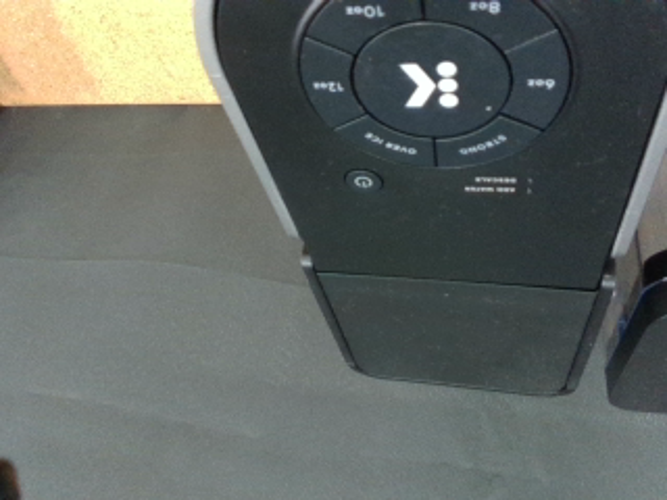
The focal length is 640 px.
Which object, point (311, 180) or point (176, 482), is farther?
point (176, 482)

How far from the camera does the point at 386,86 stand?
0.161 meters

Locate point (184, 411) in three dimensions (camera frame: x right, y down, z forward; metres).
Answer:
(-0.119, 0.121, 0.478)

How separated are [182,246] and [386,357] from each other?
0.287 metres

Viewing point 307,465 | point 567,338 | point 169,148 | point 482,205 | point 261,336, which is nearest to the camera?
point 482,205

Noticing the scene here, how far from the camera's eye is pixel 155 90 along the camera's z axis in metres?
0.654

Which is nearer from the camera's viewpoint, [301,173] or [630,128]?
[630,128]

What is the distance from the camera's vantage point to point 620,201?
0.613ft

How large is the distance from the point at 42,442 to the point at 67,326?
98 mm

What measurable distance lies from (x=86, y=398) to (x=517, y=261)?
1.275ft

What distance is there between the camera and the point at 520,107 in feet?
0.523

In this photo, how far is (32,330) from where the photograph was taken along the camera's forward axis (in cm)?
54.1

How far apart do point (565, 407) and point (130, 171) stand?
447 mm

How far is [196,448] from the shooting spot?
463 millimetres

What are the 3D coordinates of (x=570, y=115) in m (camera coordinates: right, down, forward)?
(0.056, -0.033, 0.160)

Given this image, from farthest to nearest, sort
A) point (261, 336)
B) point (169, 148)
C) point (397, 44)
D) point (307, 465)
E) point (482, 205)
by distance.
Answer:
point (169, 148) → point (261, 336) → point (307, 465) → point (482, 205) → point (397, 44)

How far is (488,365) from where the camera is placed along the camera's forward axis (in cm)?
31.6

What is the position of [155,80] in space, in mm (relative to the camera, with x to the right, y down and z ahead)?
(-189, -169, 640)

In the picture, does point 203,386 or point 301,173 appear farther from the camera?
point 203,386

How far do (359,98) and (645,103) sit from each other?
2.72 inches

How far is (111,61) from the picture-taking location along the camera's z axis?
0.627 metres

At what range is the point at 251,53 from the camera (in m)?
0.161

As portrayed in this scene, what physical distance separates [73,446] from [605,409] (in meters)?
0.377
